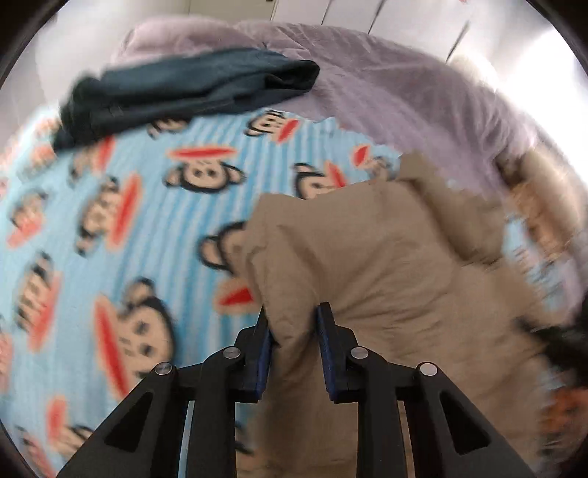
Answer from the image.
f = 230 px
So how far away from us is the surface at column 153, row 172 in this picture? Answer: 176 millimetres
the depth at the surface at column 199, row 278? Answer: 152 millimetres
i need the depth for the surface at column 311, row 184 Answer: 227 millimetres
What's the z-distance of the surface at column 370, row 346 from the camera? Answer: 132 millimetres
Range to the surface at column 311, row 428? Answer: 98 millimetres
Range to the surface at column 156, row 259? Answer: 146 millimetres
